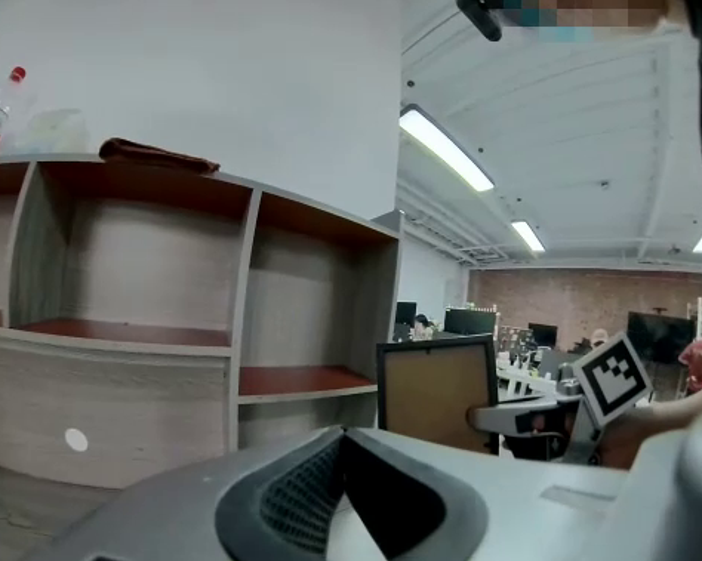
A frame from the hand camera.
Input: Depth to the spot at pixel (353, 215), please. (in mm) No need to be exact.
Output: About 351 millimeters
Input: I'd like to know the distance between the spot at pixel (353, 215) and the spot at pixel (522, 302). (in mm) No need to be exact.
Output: About 5197 millimeters
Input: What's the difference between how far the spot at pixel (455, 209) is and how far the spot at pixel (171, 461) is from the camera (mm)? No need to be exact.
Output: About 3194 millimeters
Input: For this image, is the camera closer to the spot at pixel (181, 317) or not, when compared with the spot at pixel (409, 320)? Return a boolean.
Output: True
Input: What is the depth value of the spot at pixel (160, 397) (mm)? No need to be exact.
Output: About 272 millimeters
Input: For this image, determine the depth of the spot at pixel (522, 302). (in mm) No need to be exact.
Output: About 4086 millimeters
